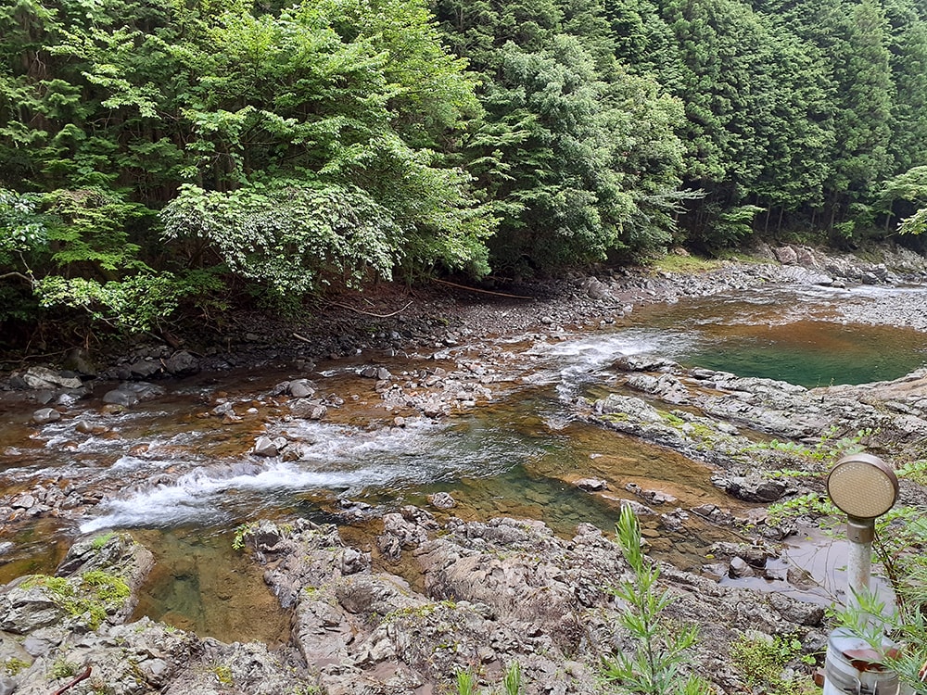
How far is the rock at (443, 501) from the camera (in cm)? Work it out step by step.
Endpoints: (427, 500), (455, 500)
Actual size ≈ 32.9 cm
Apparent size = 455 - 427 = 28 px
Focal length ≈ 510 px
Depth = focal length · actual size / apparent size = 510 · 32.9 / 28 = 599.2 cm
